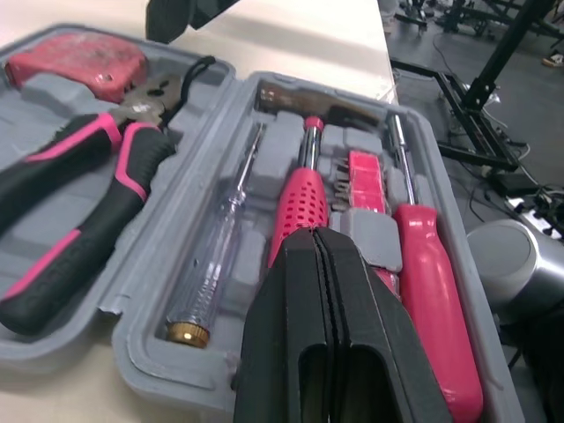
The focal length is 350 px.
Measured from the camera, the closer of the surface at 23,300 and the surface at 196,193 is the surface at 23,300.
Measured from the camera, the closer of the surface at 181,152 and the surface at 165,204 is the surface at 165,204.
Measured from the camera, the closer of the surface at 181,226 and the surface at 160,152 is the surface at 181,226.
The surface at 62,147 is at a depth of 5.5 inches.
The direct distance between the surface at 181,152 and the surface at 62,147 works out to 1.8 inches.
